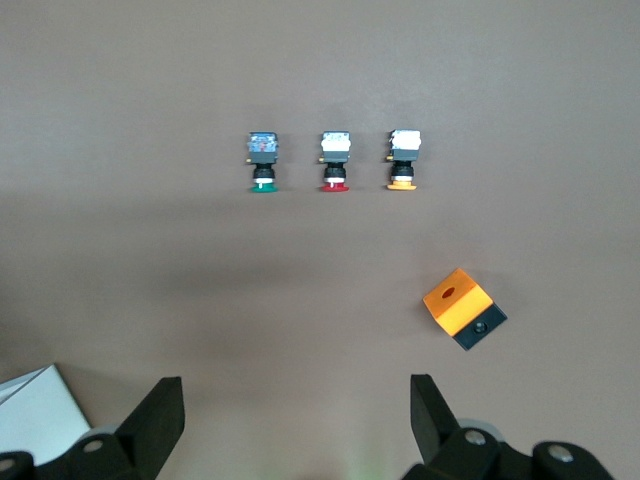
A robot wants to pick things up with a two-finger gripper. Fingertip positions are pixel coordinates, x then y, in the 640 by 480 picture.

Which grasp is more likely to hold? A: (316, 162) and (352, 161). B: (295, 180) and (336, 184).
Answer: A

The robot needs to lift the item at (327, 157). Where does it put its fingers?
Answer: [[313, 161], [355, 161]]

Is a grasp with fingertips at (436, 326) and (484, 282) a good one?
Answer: Yes

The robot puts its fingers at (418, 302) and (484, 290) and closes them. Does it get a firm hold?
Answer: No

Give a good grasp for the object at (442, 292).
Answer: [[439, 331], [490, 288]]

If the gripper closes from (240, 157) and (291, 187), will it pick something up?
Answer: Yes

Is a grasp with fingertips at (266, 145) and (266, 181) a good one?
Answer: No

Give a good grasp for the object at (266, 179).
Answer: [[245, 162], [285, 162]]

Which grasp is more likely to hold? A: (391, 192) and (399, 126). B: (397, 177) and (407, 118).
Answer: A

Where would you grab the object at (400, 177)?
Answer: [[379, 159], [421, 161]]

